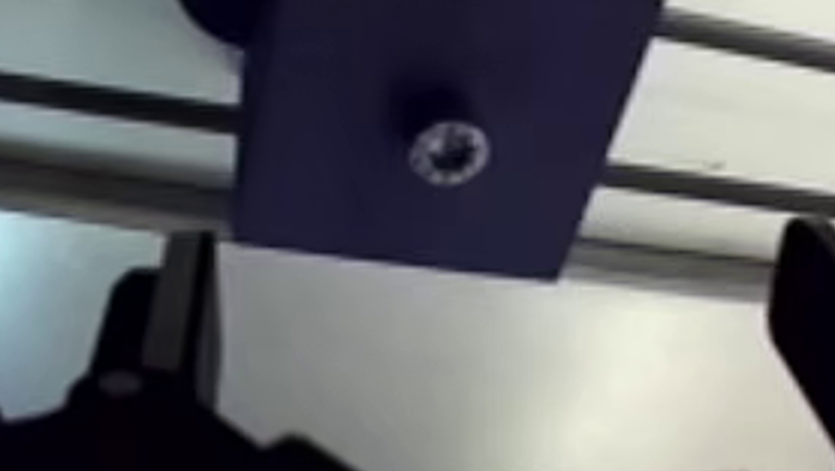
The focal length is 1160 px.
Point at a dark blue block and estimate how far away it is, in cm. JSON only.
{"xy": [462, 7], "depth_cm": 21.8}
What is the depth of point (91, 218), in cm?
31.7
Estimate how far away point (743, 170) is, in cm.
32.7
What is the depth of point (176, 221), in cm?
32.1
